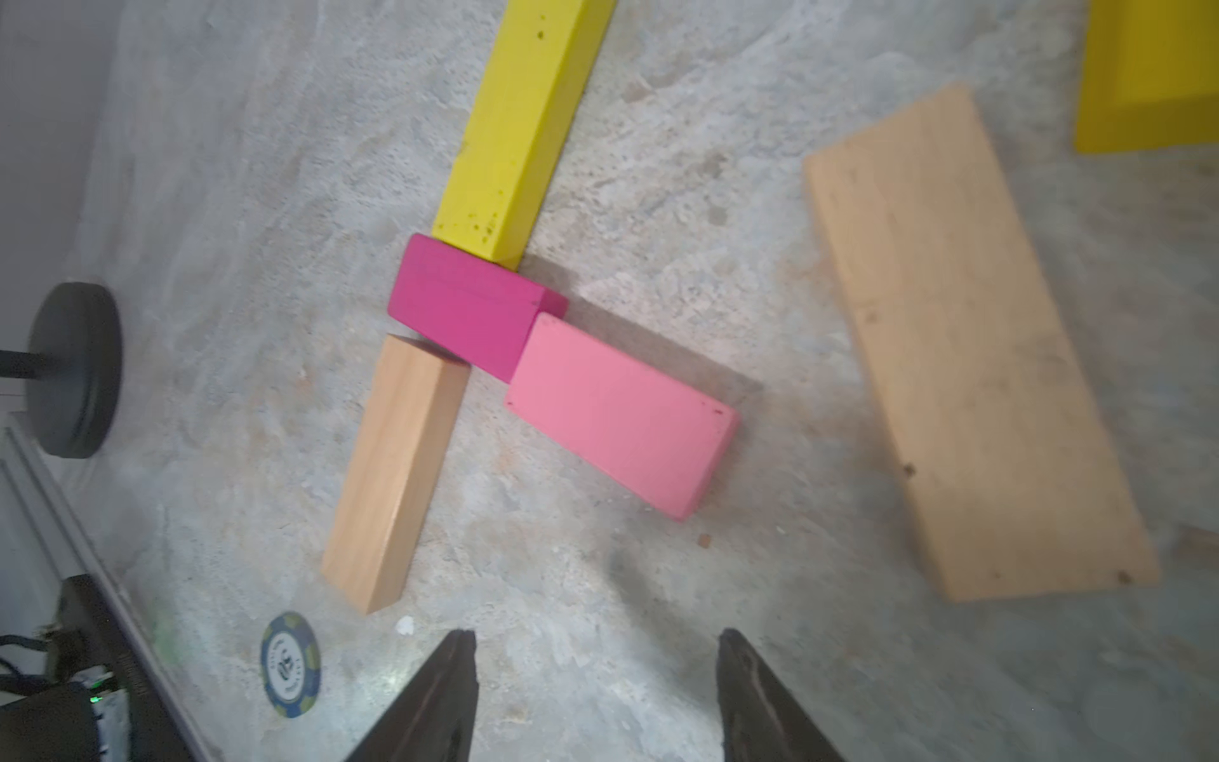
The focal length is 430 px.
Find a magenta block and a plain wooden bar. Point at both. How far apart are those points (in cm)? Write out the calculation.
Magenta block: pixel (472, 307), depth: about 13.6 cm
Plain wooden bar: pixel (395, 472), depth: about 14.9 cm
Difference in the image plane: about 5.9 cm
Depth difference = 14.9 - 13.6 = 1.3 cm
Total distance = sqrt(difference in the image plane^2 + depth difference^2) = sqrt(5.9^2 + 1.3^2) = 6.0 cm
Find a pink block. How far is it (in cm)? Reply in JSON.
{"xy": [619, 416], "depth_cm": 11.1}
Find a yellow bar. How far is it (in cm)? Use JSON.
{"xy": [520, 126], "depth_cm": 13.0}
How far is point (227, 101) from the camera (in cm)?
24.2
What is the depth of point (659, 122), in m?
0.126
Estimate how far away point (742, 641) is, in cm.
8.7
